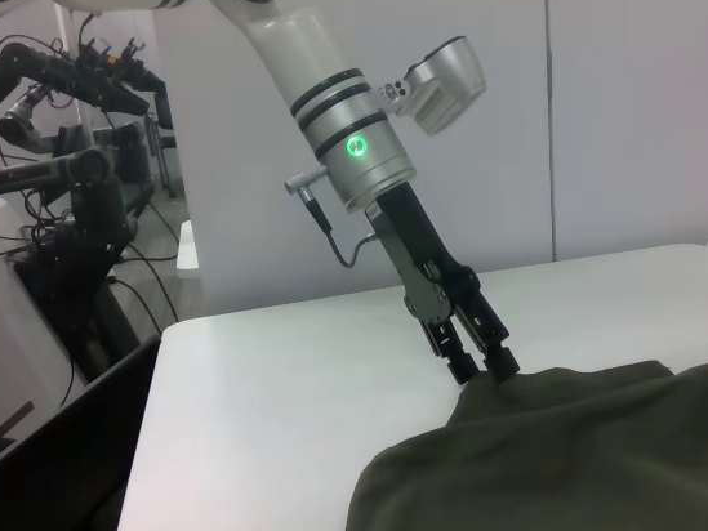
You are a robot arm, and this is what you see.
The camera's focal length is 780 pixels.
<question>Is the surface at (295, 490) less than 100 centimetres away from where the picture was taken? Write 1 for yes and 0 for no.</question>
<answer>1</answer>
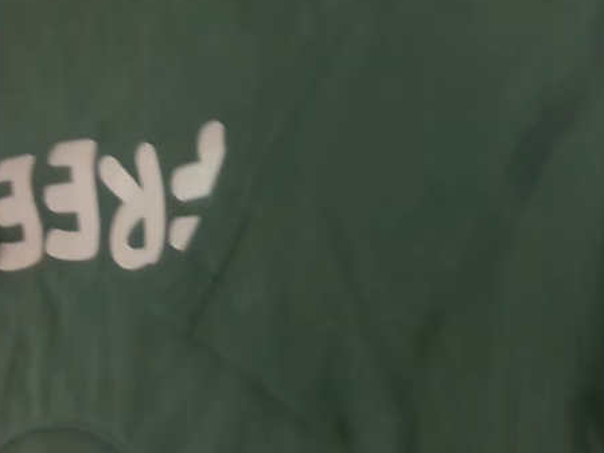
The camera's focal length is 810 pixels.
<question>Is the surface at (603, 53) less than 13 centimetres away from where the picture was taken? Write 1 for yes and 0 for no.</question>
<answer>0</answer>
